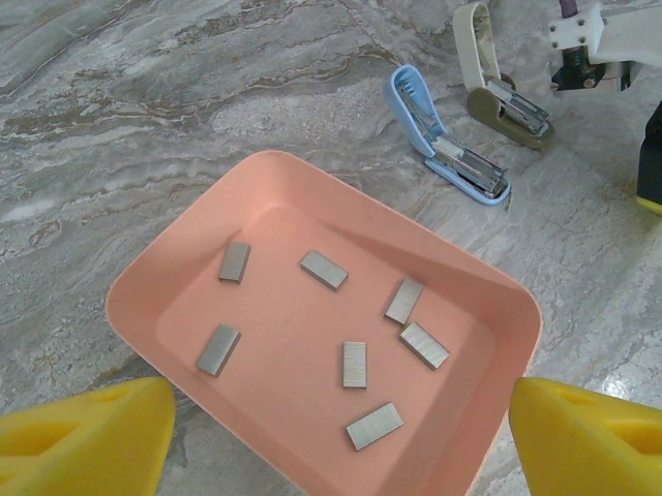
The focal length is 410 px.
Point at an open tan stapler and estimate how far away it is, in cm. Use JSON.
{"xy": [497, 95], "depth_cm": 29.1}
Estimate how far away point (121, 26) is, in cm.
37.1
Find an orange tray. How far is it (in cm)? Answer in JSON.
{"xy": [497, 300], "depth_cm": 21.3}
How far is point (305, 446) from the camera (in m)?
0.20
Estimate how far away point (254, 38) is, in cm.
36.2
